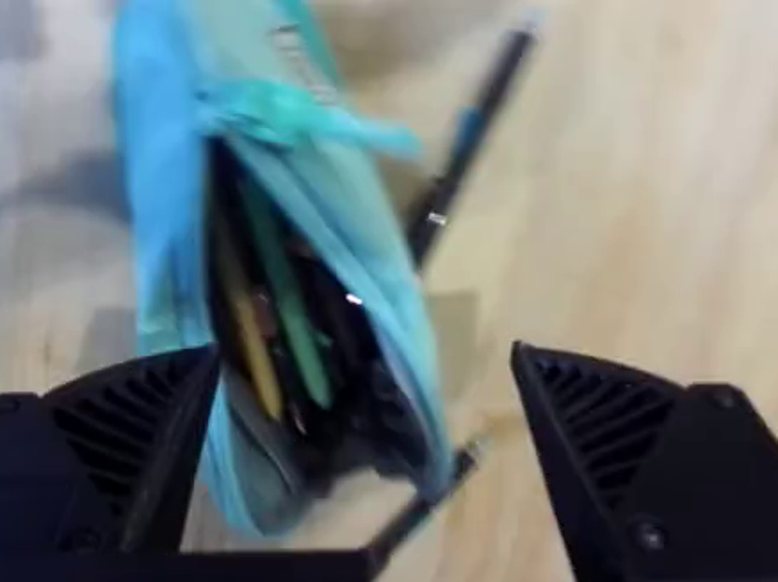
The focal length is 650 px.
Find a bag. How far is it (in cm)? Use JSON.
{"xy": [246, 141], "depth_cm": 20.0}
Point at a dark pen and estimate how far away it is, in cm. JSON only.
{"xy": [428, 214], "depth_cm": 30.7}
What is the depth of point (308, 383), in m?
0.292
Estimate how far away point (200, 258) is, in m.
0.222
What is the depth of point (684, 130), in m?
0.332
